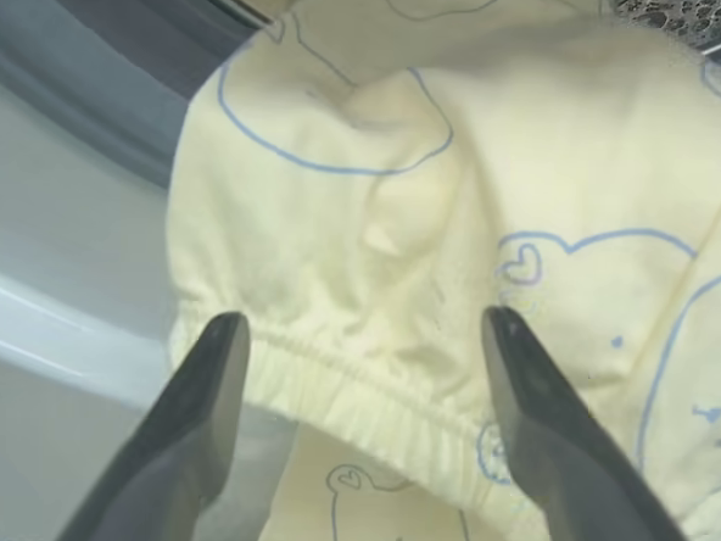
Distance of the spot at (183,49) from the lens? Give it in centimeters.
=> 17.3 centimeters.
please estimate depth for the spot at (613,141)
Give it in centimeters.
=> 12.5 centimeters.
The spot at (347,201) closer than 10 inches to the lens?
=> Yes.
